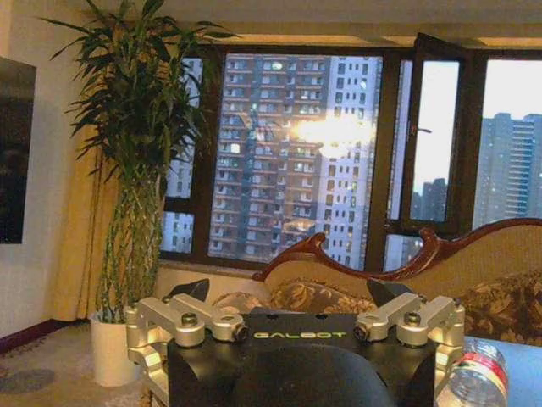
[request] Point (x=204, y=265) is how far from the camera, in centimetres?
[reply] roughly 238.1 centimetres
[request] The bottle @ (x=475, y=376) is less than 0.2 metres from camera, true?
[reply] nope
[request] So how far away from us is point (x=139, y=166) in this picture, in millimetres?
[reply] roughly 1590 millimetres
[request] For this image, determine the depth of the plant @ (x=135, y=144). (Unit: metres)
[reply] roughly 1.553 metres
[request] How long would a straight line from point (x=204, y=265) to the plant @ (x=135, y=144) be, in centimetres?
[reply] roughly 109.8 centimetres
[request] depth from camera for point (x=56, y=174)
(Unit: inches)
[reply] roughly 75.1 inches
